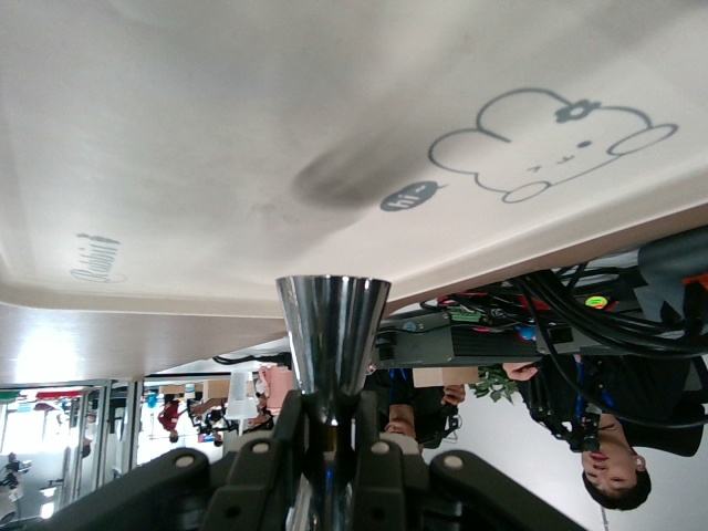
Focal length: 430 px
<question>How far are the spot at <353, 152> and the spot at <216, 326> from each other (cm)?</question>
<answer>It comes to 36.8 centimeters.</answer>
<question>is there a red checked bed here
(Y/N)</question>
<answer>N.</answer>
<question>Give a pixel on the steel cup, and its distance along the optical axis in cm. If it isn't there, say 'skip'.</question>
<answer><332, 332>, 13.8 centimeters</answer>
